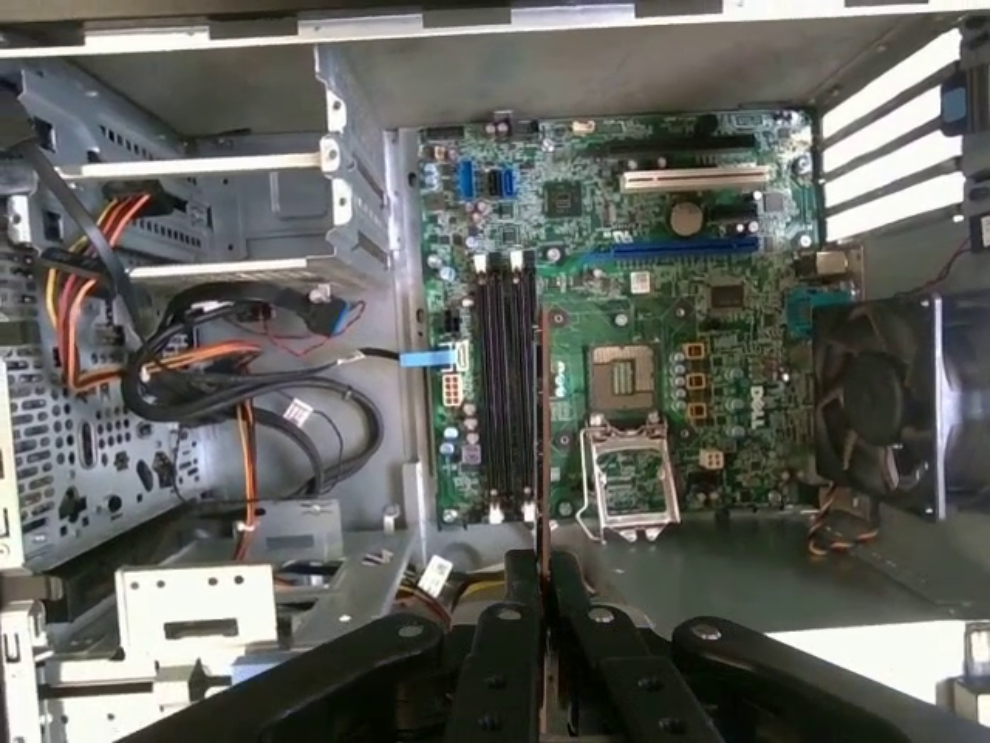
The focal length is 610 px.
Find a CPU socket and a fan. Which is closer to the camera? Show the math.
CPU socket: pixel (627, 389), depth: about 37.6 cm
Fan: pixel (874, 403), depth: about 28.0 cm
Comparison: 28.0 < 37.6
Answer: fan
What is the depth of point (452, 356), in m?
0.367
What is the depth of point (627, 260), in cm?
37.2
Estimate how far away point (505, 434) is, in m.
0.374
